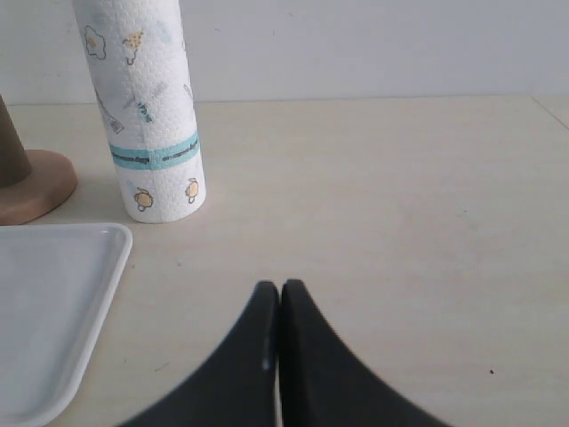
Input: If the arm is centered on the brown tube and needs to be centered on the roll, does it move left or right in the camera view?
1: left
2: right
Output: 2
Input: Always grabbing the leftmost remaining item in view, which of the roll or the brown tube gets picked second?
1: the brown tube
2: the roll
Output: 2
